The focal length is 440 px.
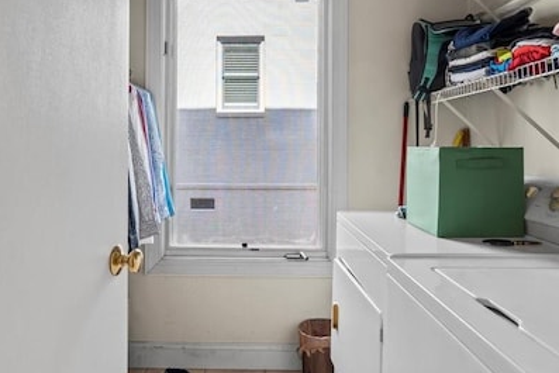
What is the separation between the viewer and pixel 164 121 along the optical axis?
247 cm

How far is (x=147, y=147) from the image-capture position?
6.85ft

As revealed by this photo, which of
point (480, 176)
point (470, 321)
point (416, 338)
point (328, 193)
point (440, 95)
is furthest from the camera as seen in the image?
point (328, 193)

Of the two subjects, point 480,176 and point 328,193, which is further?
point 328,193

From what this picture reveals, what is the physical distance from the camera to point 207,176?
2585 millimetres

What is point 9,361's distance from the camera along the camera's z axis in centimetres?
61

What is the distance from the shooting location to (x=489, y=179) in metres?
1.44

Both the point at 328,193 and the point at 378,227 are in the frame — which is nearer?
the point at 378,227

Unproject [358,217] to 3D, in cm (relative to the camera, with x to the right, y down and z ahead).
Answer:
(32, 12, 185)

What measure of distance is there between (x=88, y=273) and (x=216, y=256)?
5.67 feet

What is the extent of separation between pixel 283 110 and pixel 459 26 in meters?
1.01

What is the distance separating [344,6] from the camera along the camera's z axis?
2408 millimetres

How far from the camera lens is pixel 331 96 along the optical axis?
97.7 inches

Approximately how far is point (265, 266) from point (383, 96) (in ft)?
3.81

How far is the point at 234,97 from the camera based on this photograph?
256 cm

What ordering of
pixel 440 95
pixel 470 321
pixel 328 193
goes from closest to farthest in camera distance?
pixel 470 321 → pixel 440 95 → pixel 328 193

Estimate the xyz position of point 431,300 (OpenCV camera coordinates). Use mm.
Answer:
(306, 228, 943)

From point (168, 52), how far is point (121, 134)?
1.60 meters

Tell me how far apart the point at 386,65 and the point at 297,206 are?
945 mm

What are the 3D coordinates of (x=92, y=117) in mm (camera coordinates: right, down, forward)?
(-369, -136, 843)

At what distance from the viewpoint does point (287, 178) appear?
2.61 meters

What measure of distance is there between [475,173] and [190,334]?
1.78 m
